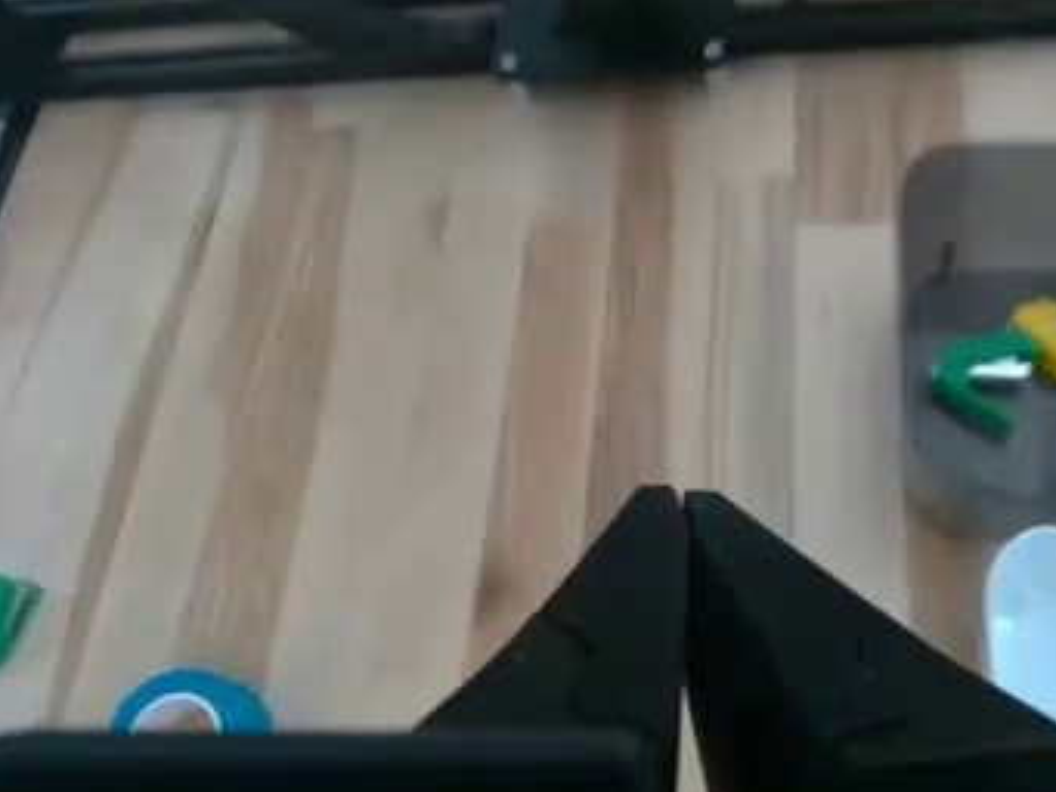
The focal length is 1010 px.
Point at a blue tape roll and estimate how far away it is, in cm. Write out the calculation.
Pixel: (190, 688)
Edge pixels: (125, 700), (261, 700)
Size in pixels = 261 - 125 = 136 px
Physical size ≈ 5.4 cm
Distance from the camera = focal length × physical size / size in pixels = 1010 × 5.4 / 136 = 40.1 cm
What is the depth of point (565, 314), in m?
0.477
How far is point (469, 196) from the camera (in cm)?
52.1
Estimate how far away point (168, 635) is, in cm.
44.1
